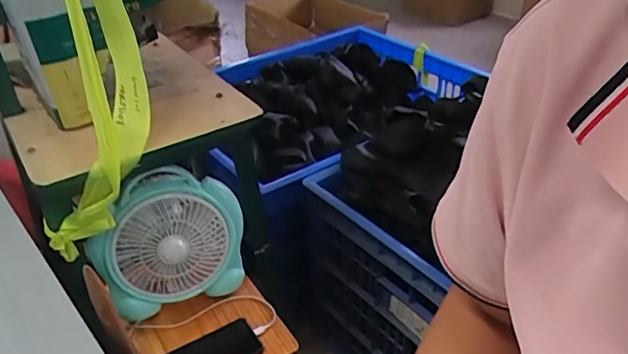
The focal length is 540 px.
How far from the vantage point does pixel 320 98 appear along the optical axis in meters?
1.494

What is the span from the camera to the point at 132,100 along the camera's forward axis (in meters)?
0.757

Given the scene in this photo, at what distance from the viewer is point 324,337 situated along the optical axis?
1.247 metres

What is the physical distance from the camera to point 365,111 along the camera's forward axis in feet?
4.957

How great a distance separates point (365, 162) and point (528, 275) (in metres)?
0.854

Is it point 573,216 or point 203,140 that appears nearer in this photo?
point 573,216

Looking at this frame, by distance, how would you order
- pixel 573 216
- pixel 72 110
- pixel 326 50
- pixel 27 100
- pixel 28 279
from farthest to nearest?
pixel 326 50, pixel 27 100, pixel 72 110, pixel 28 279, pixel 573 216

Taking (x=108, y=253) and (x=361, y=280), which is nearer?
(x=108, y=253)

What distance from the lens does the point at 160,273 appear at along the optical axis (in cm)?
86.7

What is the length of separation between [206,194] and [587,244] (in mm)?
679

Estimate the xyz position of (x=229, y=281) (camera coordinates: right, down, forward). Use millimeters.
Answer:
(-147, 181, 931)

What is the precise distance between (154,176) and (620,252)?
28.16 inches

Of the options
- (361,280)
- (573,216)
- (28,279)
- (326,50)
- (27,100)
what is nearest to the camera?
(573,216)

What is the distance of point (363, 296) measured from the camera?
1.122 meters

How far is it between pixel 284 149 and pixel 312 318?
1.355ft

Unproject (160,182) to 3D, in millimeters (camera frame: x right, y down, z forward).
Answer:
(-240, 9, 841)

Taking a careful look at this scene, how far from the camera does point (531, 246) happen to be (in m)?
0.288

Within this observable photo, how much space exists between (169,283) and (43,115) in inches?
13.13

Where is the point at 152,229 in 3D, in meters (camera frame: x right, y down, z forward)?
(-0.253, 0.082, 0.838)

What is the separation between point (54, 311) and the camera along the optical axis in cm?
53.1

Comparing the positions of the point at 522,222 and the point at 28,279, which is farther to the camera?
the point at 28,279

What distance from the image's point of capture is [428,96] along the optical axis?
1705mm
